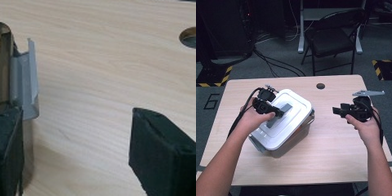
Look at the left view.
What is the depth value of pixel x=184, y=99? 13in
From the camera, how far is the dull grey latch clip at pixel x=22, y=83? 9in
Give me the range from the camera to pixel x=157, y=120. 4in
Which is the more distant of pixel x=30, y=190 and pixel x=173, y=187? Pixel x=30, y=190
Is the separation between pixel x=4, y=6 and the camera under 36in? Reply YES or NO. YES
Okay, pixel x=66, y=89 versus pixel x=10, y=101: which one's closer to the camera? Pixel x=10, y=101
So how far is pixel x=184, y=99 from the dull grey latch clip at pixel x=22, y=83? 8in
